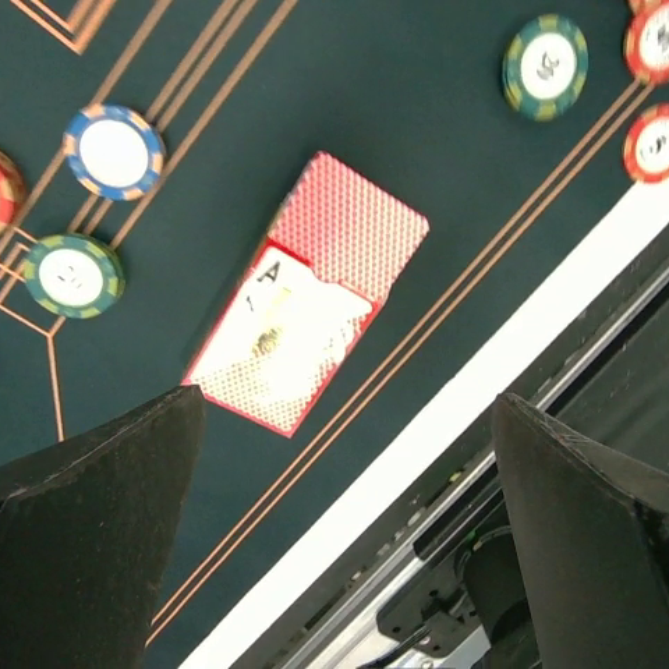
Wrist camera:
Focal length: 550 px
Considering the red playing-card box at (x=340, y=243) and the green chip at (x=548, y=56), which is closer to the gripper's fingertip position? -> The red playing-card box.
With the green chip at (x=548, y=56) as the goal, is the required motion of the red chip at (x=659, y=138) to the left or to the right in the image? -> Left.
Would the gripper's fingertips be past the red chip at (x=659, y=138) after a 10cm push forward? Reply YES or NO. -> NO.
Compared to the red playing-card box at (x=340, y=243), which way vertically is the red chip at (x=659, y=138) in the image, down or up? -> Up.
